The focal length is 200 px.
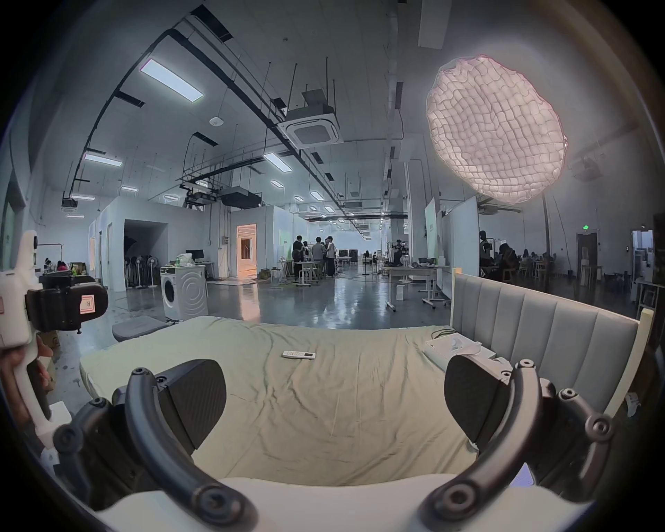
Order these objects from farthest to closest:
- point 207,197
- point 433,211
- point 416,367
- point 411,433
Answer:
point 207,197, point 433,211, point 416,367, point 411,433

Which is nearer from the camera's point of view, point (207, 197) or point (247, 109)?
point (247, 109)

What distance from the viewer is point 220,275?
23.134 ft

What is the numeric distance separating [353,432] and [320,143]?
14.146 ft

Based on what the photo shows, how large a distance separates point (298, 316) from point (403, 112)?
233.17 inches

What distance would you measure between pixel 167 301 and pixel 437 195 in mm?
7332

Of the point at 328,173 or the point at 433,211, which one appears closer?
the point at 433,211

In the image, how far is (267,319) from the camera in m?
2.932

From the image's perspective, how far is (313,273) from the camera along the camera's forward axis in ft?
21.275

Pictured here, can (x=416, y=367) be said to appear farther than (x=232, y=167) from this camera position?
No

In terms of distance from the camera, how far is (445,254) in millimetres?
3758

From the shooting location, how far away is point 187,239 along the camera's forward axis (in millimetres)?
6172

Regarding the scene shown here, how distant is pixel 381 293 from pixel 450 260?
1824mm

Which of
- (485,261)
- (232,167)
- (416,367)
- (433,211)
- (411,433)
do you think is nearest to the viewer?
(411,433)

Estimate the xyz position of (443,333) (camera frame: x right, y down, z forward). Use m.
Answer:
(0.674, 0.404, 1.035)

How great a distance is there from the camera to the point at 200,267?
263.9 centimetres

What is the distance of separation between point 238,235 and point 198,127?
4.448 metres

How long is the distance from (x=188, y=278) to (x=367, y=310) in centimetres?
294.9

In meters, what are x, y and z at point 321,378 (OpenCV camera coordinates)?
(-0.044, 0.441, 0.695)

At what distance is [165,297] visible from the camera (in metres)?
2.327

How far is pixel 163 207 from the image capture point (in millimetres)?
5169

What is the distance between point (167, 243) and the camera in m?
5.295

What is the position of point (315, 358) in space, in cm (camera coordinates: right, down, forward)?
(-8.1, 43.3, 86.5)
